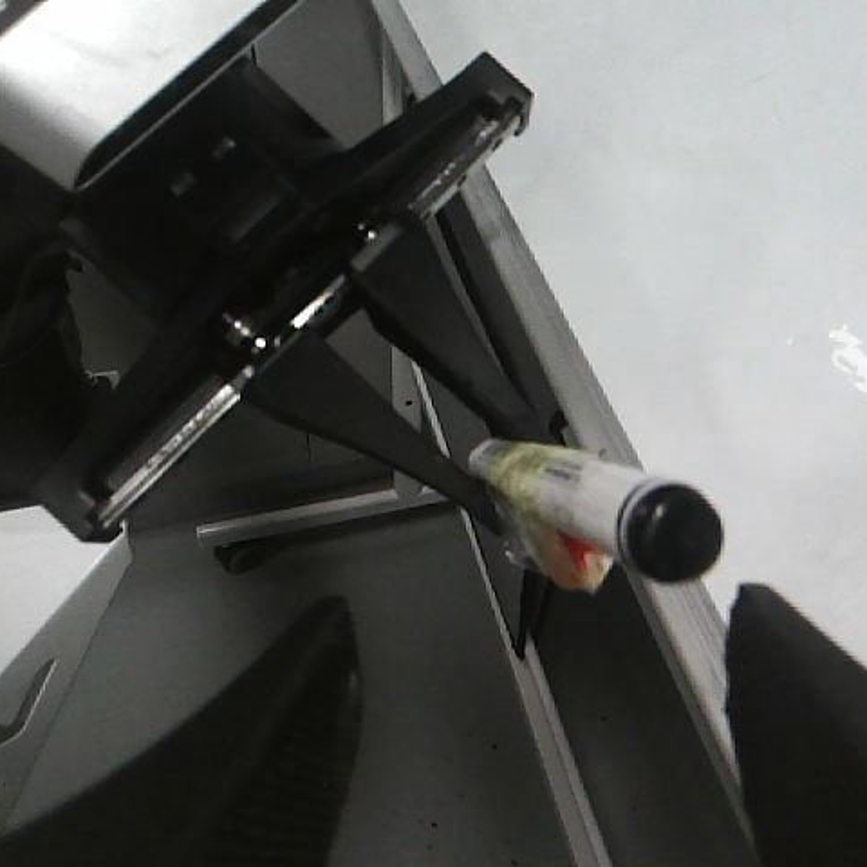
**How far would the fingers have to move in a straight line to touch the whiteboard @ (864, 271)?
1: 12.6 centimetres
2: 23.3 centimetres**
2

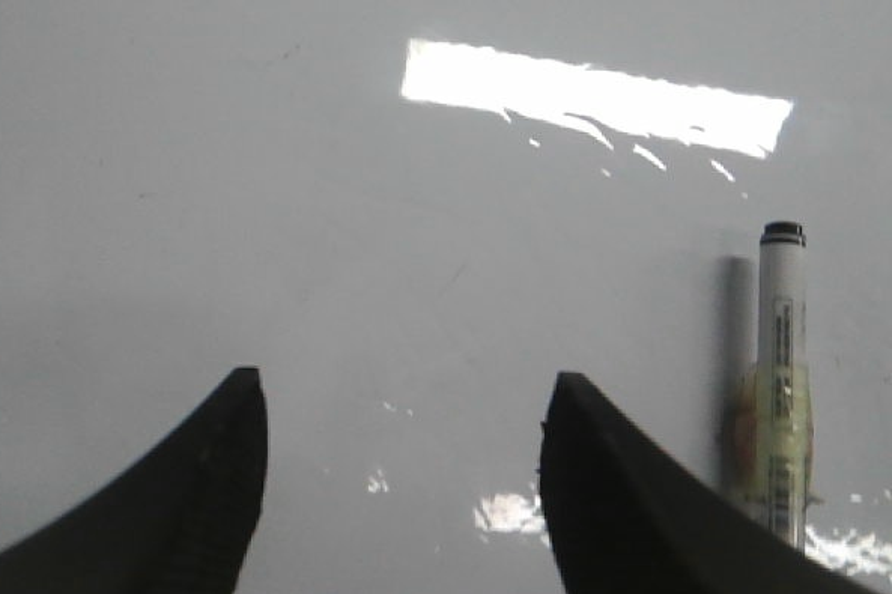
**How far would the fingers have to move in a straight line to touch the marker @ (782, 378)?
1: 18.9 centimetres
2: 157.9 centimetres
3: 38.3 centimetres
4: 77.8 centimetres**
1

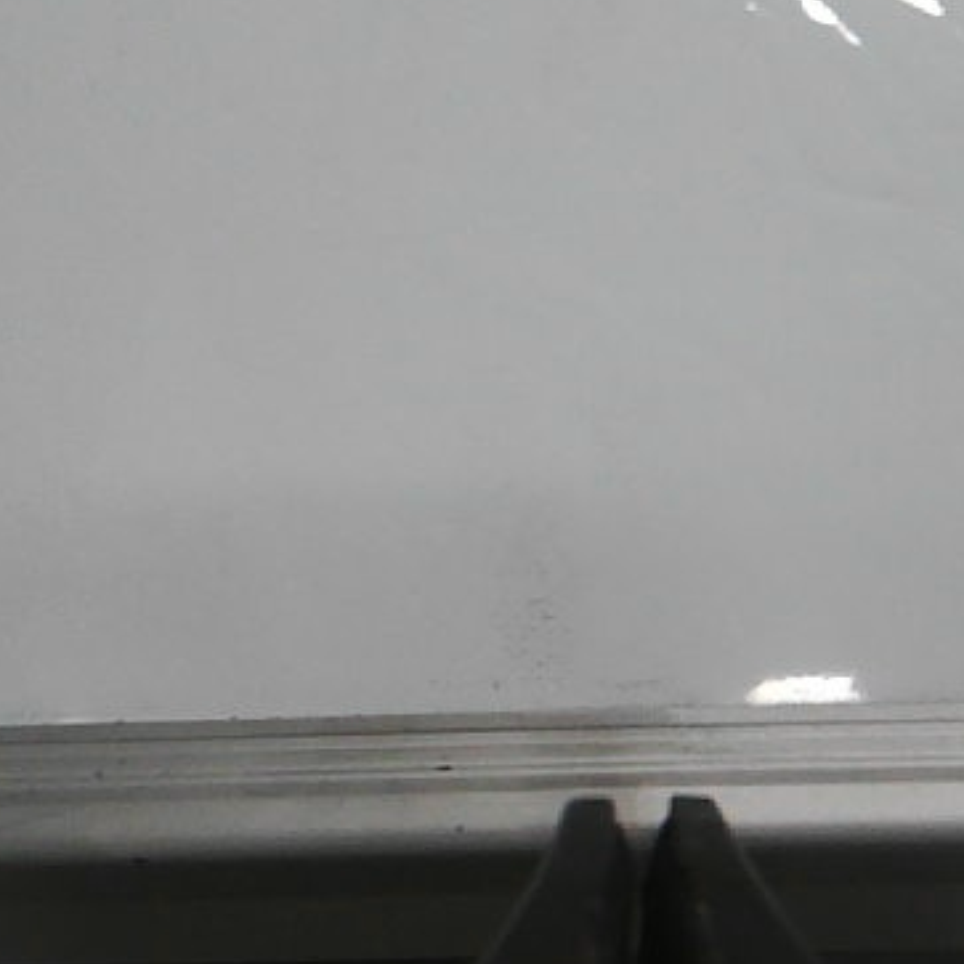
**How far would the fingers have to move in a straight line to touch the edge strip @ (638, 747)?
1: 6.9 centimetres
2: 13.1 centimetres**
1

